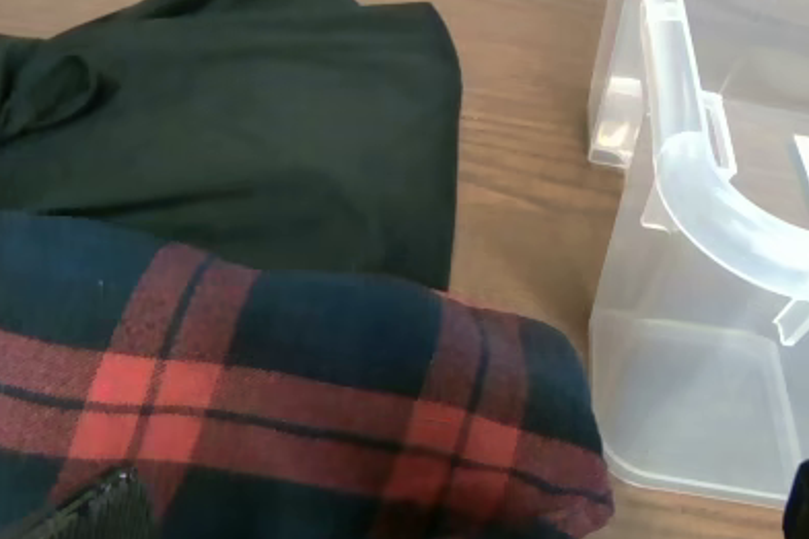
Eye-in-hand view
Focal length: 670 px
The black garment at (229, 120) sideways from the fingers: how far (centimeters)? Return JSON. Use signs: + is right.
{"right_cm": -8.4}
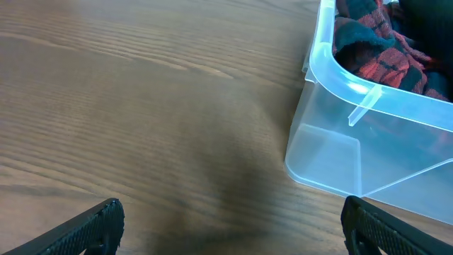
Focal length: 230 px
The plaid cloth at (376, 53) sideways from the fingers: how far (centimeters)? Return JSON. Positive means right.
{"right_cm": 10.5}
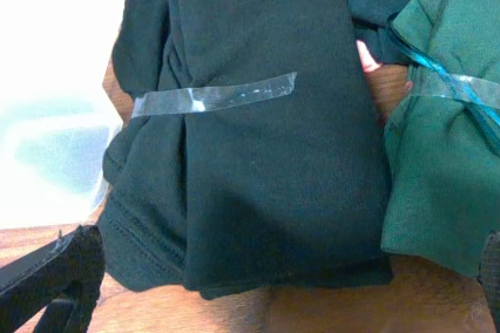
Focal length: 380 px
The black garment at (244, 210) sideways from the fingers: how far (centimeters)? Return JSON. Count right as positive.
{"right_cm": -2.1}
